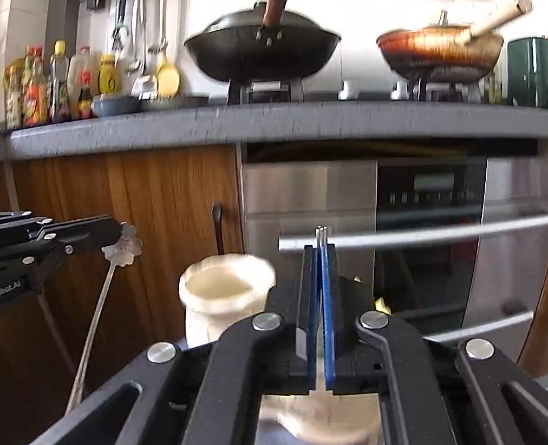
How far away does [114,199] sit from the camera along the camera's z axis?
0.506 meters

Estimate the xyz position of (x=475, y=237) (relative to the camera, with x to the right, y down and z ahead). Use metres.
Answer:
(0.311, 0.033, 0.453)

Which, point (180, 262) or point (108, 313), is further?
point (108, 313)

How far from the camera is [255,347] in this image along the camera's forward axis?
0.077m

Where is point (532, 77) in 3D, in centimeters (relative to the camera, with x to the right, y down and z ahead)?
(79.5, -42.6, 72.7)

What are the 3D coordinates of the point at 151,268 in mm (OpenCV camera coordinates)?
(-210, 82, 543)

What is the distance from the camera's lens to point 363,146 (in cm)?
55.8

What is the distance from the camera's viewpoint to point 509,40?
0.801 m

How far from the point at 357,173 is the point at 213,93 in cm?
67.7

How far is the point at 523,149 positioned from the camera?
512mm

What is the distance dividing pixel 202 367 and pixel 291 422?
0.246m

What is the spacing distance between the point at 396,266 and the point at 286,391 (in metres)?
0.489

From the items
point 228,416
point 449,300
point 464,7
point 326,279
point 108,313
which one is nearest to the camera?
point 228,416

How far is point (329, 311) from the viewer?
0.091m

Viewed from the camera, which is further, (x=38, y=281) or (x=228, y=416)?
(x=38, y=281)

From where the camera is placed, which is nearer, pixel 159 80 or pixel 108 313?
pixel 108 313

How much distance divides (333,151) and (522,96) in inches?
30.18

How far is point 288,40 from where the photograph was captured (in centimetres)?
55.9

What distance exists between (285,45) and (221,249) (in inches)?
15.34

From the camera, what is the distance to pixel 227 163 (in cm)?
47.7

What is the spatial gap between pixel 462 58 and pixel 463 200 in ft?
1.069

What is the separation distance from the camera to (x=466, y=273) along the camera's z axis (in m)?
0.523

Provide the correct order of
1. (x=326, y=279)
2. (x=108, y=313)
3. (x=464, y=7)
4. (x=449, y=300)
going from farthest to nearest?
(x=464, y=7) → (x=108, y=313) → (x=449, y=300) → (x=326, y=279)
